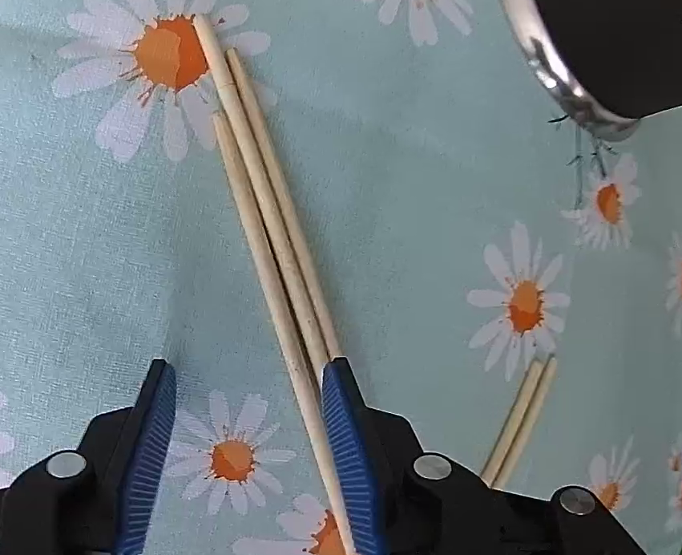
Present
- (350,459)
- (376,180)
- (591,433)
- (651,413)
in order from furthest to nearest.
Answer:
1. (651,413)
2. (591,433)
3. (376,180)
4. (350,459)

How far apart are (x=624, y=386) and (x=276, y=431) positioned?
7.00 inches

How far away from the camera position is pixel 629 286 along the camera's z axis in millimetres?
212

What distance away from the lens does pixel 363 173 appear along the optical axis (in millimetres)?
147

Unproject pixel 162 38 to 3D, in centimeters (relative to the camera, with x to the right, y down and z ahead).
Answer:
(-4.8, -6.7, 12.0)

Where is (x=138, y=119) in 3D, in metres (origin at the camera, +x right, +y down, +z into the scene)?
(-0.053, -0.042, 0.118)

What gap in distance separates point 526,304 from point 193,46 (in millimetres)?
144

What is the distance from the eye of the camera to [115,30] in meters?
0.114

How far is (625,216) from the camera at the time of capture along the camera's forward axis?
211 mm

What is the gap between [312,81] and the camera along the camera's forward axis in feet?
0.460

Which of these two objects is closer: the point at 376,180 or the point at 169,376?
the point at 169,376

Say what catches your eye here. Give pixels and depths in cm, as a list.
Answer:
- daisy-print light-blue tablecloth (58,227): 11.0 cm

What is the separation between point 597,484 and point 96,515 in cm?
23.0

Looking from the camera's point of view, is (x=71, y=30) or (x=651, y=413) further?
(x=651, y=413)

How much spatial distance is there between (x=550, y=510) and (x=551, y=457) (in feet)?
0.431

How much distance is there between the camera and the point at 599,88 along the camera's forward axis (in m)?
0.181

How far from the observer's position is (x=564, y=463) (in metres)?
0.194

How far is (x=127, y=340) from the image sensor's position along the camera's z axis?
118 mm
